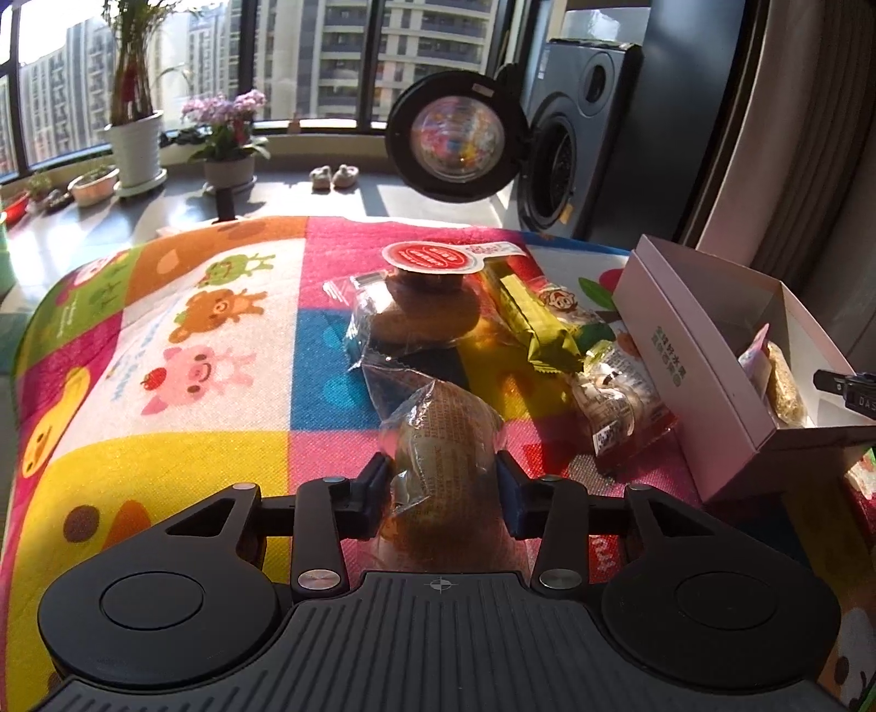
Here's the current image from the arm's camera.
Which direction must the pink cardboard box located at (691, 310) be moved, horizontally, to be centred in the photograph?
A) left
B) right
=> A
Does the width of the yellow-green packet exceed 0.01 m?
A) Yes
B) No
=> A
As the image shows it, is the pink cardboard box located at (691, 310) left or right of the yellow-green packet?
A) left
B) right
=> B
